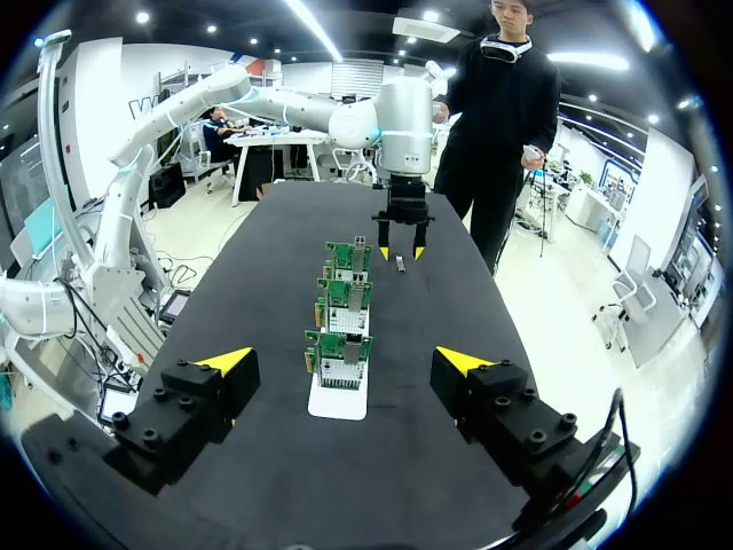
- Which one is closer up, the point at (452, 229) or the point at (404, 362)?
(A) the point at (452, 229) (B) the point at (404, 362)
- B
- Guess how far the point at (486, 130) is from the lens.
(A) 729 mm (B) 1047 mm
- A
- Depth reading at the point at (299, 340)?
(A) 814 mm (B) 176 mm (C) 1751 mm (D) 379 mm
- D
- Estimate the distance from the camera to the point at (439, 188).
(A) 1971 mm (B) 1076 mm (C) 588 mm
- B
- I want to know how far the point at (236, 159) is from the camera.
(A) 2403 mm (B) 4289 mm
- A
- Camera-to-point at (367, 417) range?
(A) 884 mm (B) 285 mm (C) 502 mm (D) 1558 mm
- B
- The point at (452, 229) from the point at (367, 417), distance?
(A) 1212 mm (B) 576 mm
- B
